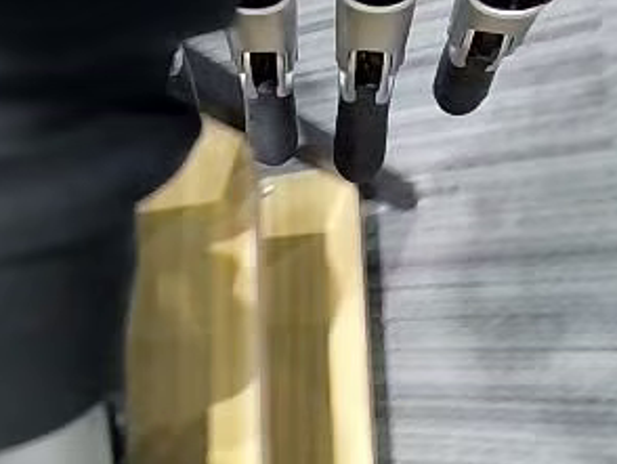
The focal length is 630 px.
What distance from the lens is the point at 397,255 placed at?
63.7 centimetres

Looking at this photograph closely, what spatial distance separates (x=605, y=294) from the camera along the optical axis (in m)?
0.55

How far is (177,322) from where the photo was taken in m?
0.39

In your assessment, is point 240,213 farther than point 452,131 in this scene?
No

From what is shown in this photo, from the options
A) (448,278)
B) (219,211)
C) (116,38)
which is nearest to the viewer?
(116,38)

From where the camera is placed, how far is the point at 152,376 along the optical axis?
391 mm

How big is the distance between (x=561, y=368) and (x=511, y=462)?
95mm

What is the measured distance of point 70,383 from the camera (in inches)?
2.70

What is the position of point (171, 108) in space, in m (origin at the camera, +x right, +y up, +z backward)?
(-0.014, 0.013, -0.064)

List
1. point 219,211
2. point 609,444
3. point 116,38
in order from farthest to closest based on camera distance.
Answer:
point 609,444 > point 219,211 > point 116,38

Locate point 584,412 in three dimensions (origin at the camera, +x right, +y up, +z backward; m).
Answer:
(0.235, -0.153, -0.547)

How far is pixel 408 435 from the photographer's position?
2.020ft

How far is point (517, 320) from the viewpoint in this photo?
0.58 m

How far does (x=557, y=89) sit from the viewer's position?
577mm

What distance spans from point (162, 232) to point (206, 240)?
0.097ft

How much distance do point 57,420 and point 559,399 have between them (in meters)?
0.56

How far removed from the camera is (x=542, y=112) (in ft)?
1.91

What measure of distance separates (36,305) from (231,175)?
1.084 ft

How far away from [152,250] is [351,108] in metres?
0.27

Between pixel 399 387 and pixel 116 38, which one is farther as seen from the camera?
pixel 399 387

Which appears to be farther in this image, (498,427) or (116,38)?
(498,427)

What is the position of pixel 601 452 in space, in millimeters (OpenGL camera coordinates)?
(245, -184, -539)

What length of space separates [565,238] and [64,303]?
56.1 centimetres
